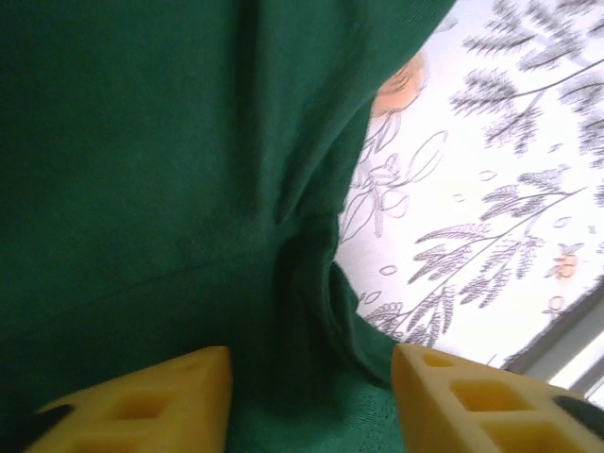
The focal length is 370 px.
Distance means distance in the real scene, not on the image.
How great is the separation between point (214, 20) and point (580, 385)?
0.18 metres

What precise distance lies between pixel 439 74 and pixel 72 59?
106mm

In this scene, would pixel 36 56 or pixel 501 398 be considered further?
pixel 36 56

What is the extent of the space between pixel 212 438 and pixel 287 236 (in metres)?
0.06

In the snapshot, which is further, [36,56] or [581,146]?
[581,146]

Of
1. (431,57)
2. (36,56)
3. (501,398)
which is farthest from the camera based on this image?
(431,57)

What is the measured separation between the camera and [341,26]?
108 millimetres

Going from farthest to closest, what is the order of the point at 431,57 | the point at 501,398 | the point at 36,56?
1. the point at 431,57
2. the point at 36,56
3. the point at 501,398

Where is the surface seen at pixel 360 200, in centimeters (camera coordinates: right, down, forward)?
(1.7, -0.8, 11.6)

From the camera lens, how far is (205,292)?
10.6 centimetres

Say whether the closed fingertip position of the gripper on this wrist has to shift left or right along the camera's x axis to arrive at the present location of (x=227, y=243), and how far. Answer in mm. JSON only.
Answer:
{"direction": "left", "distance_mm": 24}

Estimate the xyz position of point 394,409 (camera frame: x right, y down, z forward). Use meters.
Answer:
(0.029, 0.060, 0.120)

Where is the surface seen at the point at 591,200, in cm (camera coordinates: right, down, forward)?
(10.8, -1.0, 13.7)

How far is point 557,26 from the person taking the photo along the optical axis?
127 millimetres

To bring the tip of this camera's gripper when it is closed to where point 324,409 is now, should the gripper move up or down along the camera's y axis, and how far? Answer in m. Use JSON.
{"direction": "down", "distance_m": 0.023}

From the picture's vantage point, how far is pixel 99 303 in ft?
0.33

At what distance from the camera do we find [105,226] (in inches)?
3.83

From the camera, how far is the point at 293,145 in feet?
0.36

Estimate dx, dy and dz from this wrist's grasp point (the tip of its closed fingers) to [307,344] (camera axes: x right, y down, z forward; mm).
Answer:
(-1, 2, 20)

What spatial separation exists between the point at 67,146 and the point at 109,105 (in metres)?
0.01

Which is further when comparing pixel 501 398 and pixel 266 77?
pixel 266 77

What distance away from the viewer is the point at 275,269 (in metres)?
0.11

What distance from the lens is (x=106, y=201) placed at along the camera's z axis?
9.7 cm

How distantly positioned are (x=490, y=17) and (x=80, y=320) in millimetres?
156

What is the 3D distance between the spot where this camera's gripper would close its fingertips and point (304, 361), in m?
0.02

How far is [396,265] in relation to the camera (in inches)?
4.78

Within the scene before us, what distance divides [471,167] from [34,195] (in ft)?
0.43
